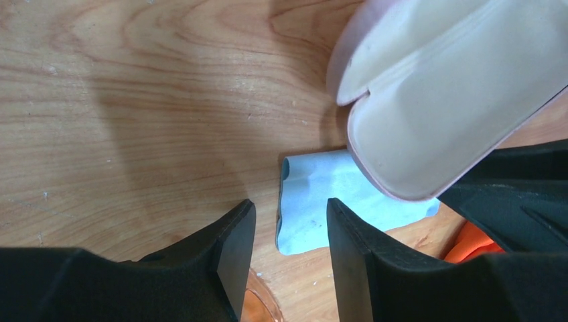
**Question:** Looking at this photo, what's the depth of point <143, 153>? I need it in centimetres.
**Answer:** Depth: 12.0 centimetres.

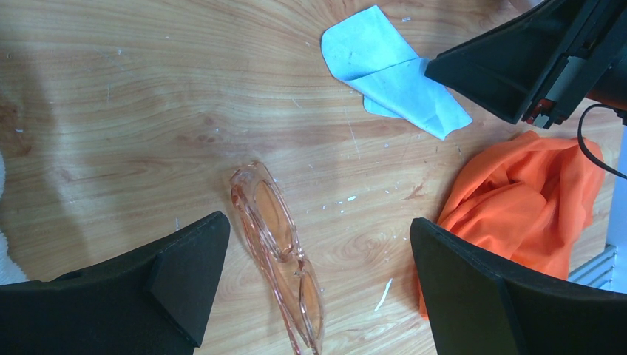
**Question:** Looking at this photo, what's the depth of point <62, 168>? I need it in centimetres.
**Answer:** Depth: 16.0 centimetres.

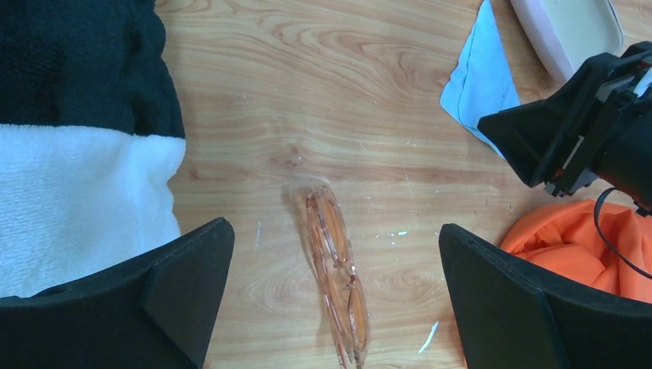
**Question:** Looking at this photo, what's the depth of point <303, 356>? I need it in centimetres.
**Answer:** Depth: 29.7 centimetres.

